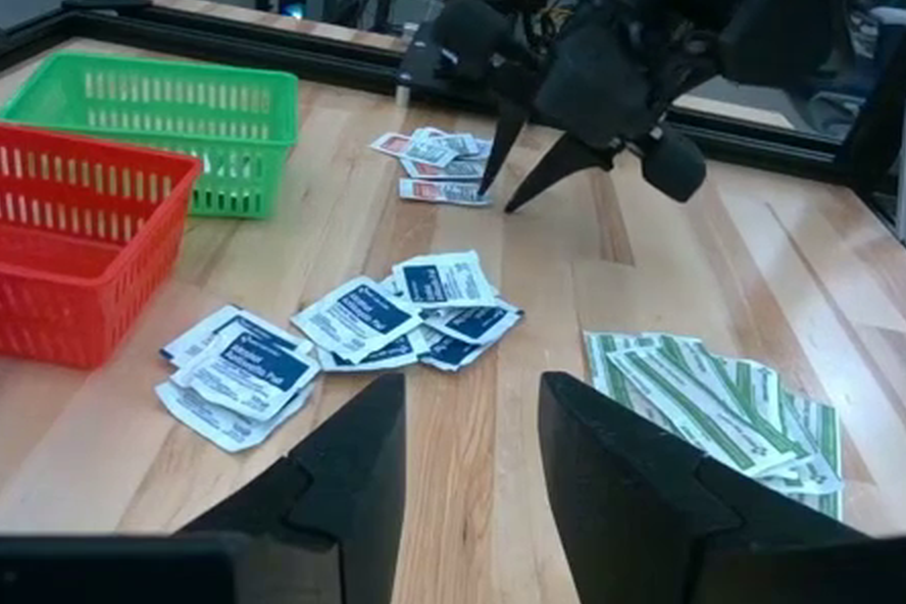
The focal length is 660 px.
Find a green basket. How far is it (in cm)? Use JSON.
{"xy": [205, 111], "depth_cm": 44.9}
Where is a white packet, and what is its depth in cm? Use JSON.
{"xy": [360, 317], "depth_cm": 33.2}
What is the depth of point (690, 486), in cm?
6.7
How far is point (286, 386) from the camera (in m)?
0.290
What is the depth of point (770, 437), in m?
0.297
